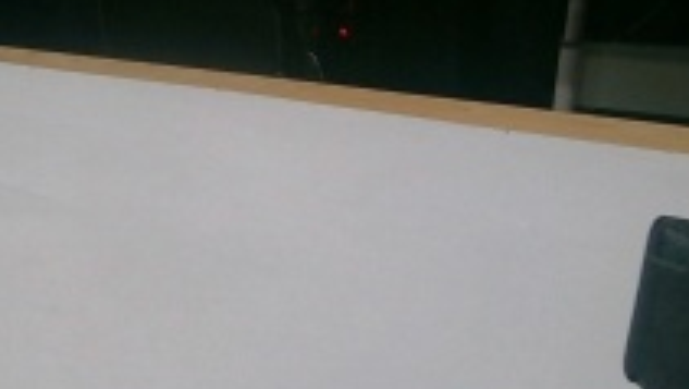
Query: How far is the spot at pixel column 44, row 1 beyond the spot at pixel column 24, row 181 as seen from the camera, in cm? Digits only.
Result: 116.0
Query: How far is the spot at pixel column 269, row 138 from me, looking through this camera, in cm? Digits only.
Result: 41.1
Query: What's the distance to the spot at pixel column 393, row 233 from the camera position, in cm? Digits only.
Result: 30.8
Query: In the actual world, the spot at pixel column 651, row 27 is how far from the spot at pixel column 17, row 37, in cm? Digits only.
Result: 156.2
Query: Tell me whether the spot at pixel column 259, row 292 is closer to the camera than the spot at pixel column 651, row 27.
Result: Yes
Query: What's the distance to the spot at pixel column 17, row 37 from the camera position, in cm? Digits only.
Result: 145.4
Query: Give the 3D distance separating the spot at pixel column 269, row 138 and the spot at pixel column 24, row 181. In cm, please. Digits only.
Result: 14.0
